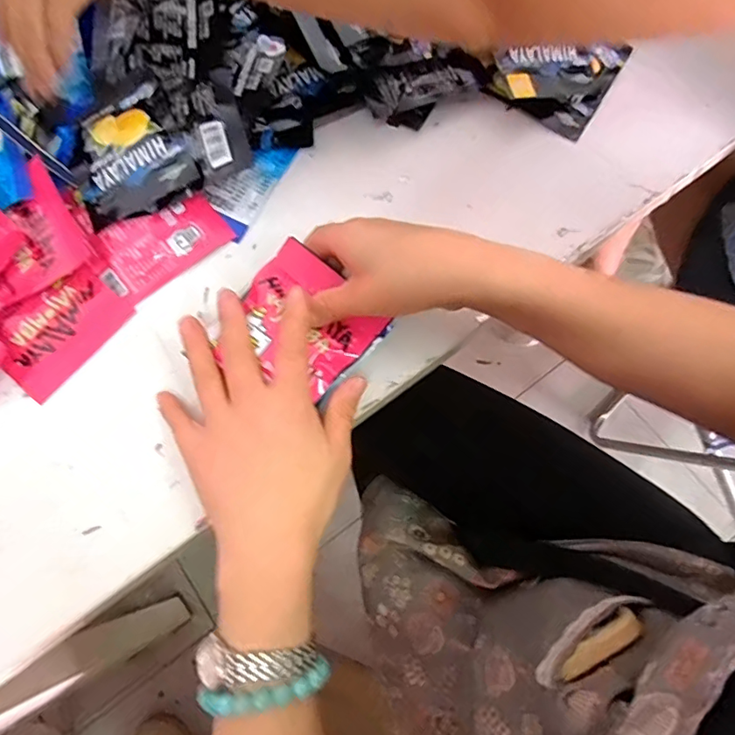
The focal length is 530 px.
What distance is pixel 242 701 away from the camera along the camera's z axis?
0.841 feet

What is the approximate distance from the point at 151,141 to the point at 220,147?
54mm

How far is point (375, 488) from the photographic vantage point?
0.527 meters

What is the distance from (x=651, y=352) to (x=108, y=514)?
34.0 centimetres

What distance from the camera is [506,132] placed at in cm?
41.7

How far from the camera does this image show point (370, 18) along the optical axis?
0.302 metres

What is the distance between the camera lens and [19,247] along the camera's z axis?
36.7 cm

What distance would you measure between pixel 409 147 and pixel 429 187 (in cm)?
3.7

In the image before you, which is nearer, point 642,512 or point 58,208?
point 58,208

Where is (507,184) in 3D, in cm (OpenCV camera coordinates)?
(10.6, -13.9, 40.0)

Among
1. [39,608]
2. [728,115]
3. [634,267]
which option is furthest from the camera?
[634,267]

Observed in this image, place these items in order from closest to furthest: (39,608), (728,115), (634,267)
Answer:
(39,608), (728,115), (634,267)

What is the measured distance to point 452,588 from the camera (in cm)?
47.5

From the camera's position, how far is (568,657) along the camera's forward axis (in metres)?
0.354

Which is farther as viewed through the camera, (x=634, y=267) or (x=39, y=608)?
(x=634, y=267)

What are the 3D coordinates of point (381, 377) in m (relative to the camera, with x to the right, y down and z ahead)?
(0.010, 0.007, 0.354)

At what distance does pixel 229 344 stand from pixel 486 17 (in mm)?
228

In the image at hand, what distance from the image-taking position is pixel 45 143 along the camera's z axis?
0.398 m

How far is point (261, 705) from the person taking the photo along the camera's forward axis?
0.830ft

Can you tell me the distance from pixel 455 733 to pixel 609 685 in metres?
0.153

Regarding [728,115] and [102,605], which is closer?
[102,605]

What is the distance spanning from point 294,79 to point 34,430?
32.0 centimetres

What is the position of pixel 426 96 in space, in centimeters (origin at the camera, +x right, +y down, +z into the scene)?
(4.6, -21.1, 40.9)
